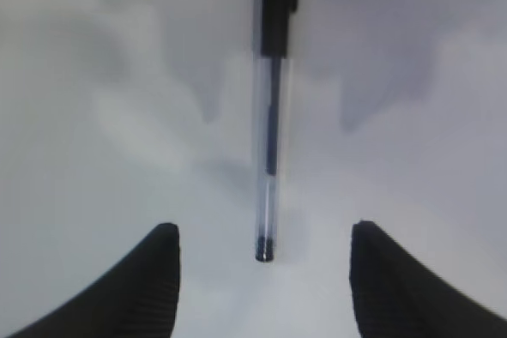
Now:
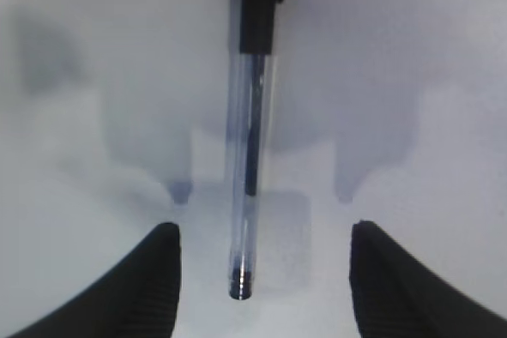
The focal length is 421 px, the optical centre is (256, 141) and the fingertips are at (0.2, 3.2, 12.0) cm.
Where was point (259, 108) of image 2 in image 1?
[277, 100]
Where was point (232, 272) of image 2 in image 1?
[257, 239]
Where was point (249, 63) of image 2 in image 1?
[268, 65]
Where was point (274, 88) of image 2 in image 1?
[291, 87]
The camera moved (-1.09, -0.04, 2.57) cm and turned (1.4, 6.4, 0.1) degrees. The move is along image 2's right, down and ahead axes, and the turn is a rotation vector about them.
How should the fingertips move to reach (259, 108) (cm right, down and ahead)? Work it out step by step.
Match in image 1: (277, 100)
Lens distortion: small
Without the rotation = (277, 100) rotated by (-1.4, -6.4, -0.1) degrees = (230, 110)
Parallax in x = 230 − 259 = -29 px
Pixels from centre = 230 − 256 = -26 px
Depth = (focal length × move right − pixels from centre × move ahead) ÷ parallax = (421 × (-1.09) − (-26) × 2.57) ÷ (-29) = (-458.89 − (-66.82)) ÷ (-29) = -392.07 ÷ (-29) = 13.5 cm
Right of the camera = (x − centre x) × depth ÷ focal length = (259 − 256) × 13.5 ÷ 421 = 0.1 cm
Down from the camera = (y − centre y) × depth ÷ focal length = (108 − 141) × 13.5 ÷ 421 = -1.1 cm
Offset = (right, down, depth) − fingertips = (0.1, -1.1, 13.5) − (0.2, 3.2, 12.0) = (-0.1, -4.3, 1.5) cm
Would the fingertips close on that exact spot? no
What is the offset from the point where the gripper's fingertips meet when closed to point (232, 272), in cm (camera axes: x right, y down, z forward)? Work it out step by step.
Match in image 1: (257, 239)
Lens distortion: small
Without the rotation = (257, 239) rotated by (-1.4, -6.4, -0.1) degrees = (210, 251)
Parallax in x = 210 − 232 = -22 px
Pixels from centre = 210 − 256 = -46 px
Depth = (focal length × move right − pixels from centre × move ahead) ÷ parallax = (421 × (-1.09) − (-46) × 2.57) ÷ (-22) = (-458.89 − (-118.22)) ÷ (-22) = -340.67 ÷ (-22) = 15.5 cm
Right of the camera = (x − centre x) × depth ÷ focal length = (232 − 256) × 15.5 ÷ 421 = -0.9 cm
Down from the camera = (y − centre y) × depth ÷ focal length = (272 − 141) × 15.5 ÷ 421 = 4.8 cm
Offset = (right, down, depth) − fingertips = (-0.9, 4.8, 15.5) − (0.2, 3.2, 12.0) = (-1.1, 1.6, 3.5) cm
Would the fingertips close on that exact spot? no
